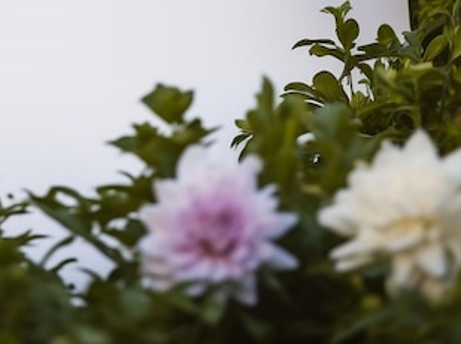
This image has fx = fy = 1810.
Prompt: Does the white chrysanthemum at x=415, y=215 or the spot at x=270, y=55 sit farther from the camera? Reply in plain English.
Response: It's the spot at x=270, y=55.

Prompt: The spot at x=103, y=79 vs the spot at x=170, y=109: is the first one nearer the camera?
Response: nope

Prompt: For this image, determine the depth of the purple flower at x=214, y=227. Reply in plain English.
Response: Its depth is about 36.7 inches.

Prompt: distance from camera to the spot at x=8, y=125? Reply in plain English.
Response: Looks like 49.7 inches.

Prompt: How far does the purple flower at x=214, y=227 sit from the white chrysanthemum at x=415, y=215? Reply in plain English.
Response: About 4.1 inches.

Prompt: Measure the spot at x=103, y=79 to the spot at x=270, y=55, straight line. Reply in plain English.
Response: Best guess: 4.9 inches.

